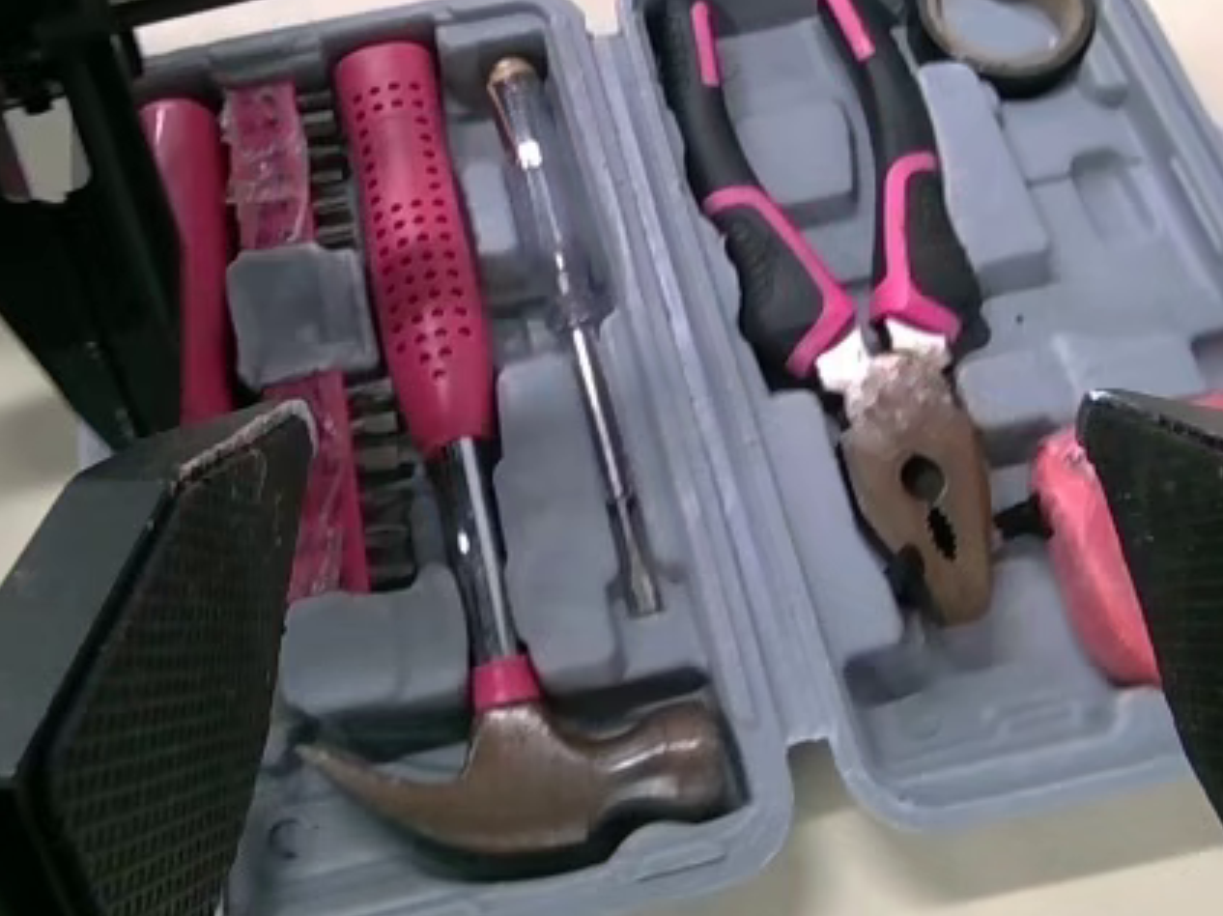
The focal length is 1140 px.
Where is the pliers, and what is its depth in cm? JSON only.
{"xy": [888, 401], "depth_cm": 22.3}
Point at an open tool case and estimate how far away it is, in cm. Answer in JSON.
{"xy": [1149, 268], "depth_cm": 23.9}
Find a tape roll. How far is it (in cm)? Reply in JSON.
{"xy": [946, 21], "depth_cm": 27.0}
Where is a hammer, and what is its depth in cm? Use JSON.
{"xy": [430, 288], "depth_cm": 23.8}
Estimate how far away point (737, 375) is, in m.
0.23
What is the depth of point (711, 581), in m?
0.21
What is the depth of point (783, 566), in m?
0.21
